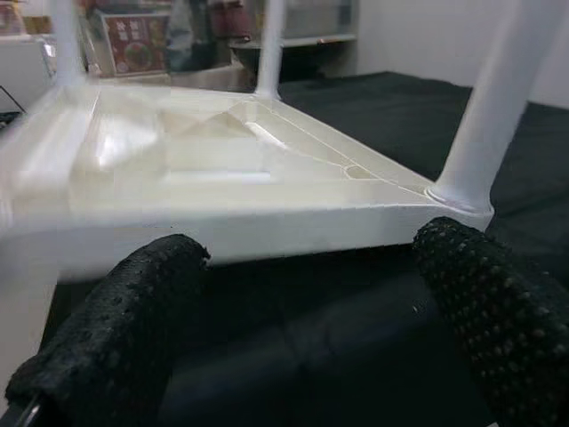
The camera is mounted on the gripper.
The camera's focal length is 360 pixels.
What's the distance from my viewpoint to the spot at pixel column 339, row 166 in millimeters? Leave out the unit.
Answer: 349
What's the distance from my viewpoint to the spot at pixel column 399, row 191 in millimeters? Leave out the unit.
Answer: 278
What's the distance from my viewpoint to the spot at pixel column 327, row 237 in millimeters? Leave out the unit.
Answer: 240
